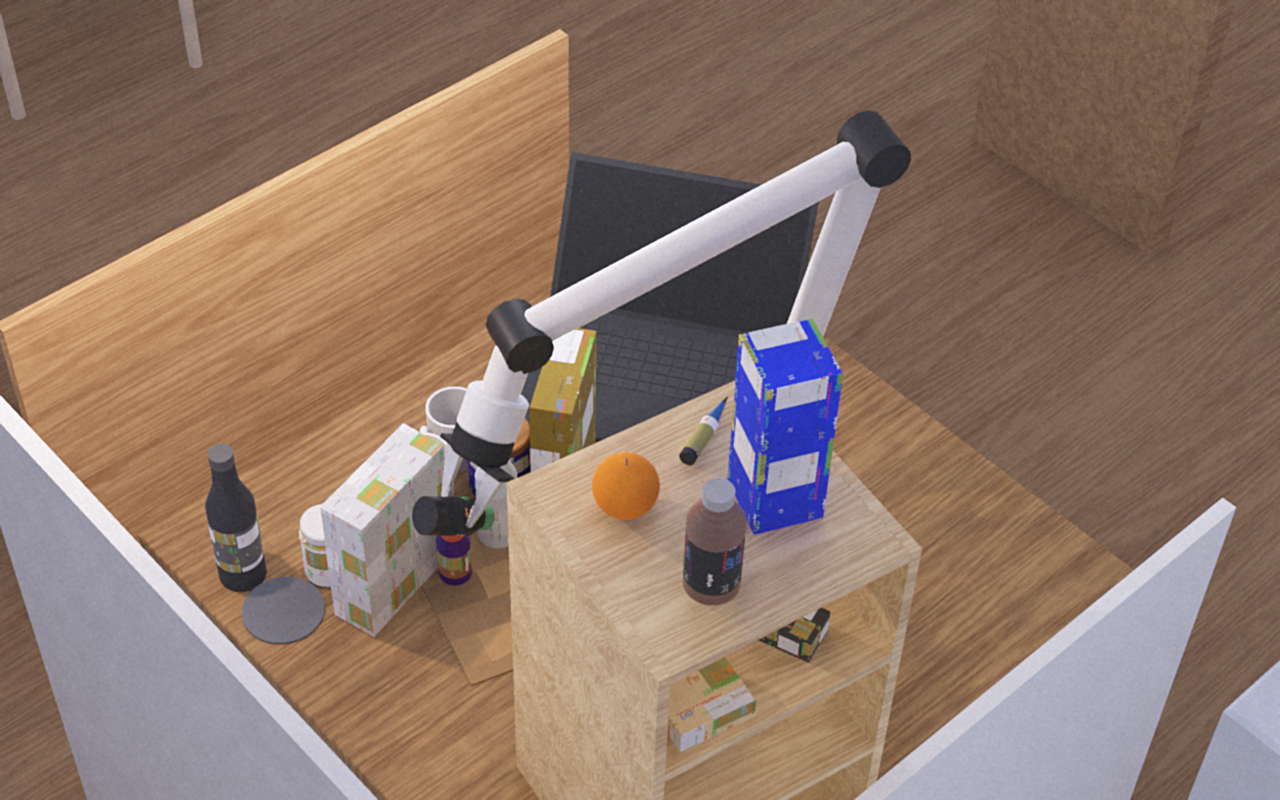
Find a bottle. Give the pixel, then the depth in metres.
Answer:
(714, 545), 1.918 metres

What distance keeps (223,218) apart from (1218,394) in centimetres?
191.4

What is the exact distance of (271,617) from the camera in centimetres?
259.3

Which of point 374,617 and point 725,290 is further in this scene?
point 725,290

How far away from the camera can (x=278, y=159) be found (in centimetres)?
419.2

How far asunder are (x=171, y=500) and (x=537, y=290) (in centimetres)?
70.7

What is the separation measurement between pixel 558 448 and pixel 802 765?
1.808 ft

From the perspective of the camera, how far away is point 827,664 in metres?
2.145

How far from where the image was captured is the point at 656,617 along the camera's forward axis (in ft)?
6.473

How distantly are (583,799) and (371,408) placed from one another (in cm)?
77.0

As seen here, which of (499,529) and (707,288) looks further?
(707,288)

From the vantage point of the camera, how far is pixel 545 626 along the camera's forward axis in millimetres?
2153

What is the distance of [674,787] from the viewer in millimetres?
2234

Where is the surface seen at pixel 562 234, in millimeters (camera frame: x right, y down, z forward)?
(-110, -234, 2948)

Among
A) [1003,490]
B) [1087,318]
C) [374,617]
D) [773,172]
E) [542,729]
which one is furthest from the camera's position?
[773,172]

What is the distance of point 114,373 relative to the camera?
284.3cm

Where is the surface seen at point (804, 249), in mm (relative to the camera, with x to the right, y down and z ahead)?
(228, -209, 2892)

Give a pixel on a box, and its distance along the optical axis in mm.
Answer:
(783,425), 1934 mm

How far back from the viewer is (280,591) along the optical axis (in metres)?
2.620
